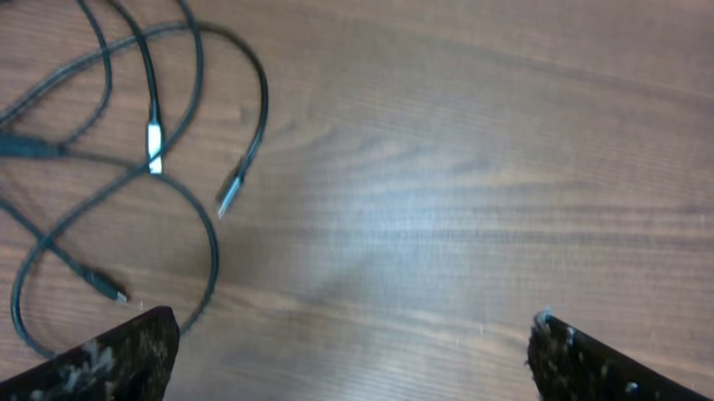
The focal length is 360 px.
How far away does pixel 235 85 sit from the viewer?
262mm

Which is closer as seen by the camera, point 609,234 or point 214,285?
point 214,285

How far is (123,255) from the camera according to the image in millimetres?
239

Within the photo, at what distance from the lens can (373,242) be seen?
259 mm

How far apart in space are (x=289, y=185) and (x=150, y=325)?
18.0cm

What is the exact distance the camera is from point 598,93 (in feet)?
0.967

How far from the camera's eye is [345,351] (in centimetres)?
24.7

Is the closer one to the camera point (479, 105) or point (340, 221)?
point (340, 221)

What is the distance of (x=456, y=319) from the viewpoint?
25.8 cm

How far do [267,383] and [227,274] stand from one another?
3.04 inches

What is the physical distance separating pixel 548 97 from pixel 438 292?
0.588 ft

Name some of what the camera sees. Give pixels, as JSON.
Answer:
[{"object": "cables", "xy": [229, 192]}]

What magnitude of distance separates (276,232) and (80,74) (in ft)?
0.579

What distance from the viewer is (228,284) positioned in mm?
244

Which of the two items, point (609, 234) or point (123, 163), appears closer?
point (123, 163)

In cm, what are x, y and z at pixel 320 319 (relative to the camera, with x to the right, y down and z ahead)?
(-2.5, 8.1, 24.8)

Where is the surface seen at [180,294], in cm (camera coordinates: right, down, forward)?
(-11.8, 6.2, 24.0)

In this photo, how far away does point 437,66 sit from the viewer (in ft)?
0.925
